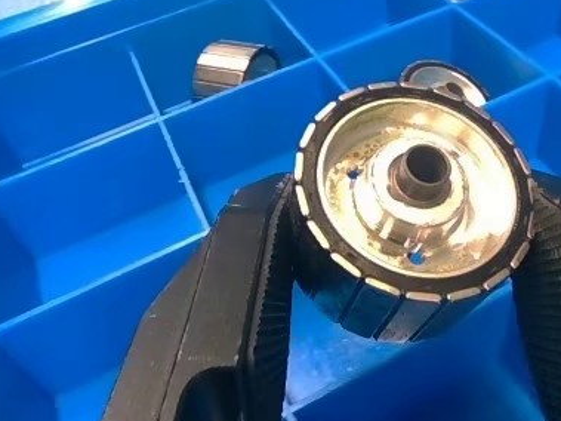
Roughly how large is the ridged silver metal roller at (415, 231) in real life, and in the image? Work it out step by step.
Real size: about 3.8 cm
Opposite edges: (415, 86), (415, 338)
Size in pixels = 338 - 86 = 252 px
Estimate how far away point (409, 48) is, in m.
0.206
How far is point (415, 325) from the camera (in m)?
0.082
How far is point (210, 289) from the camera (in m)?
0.067
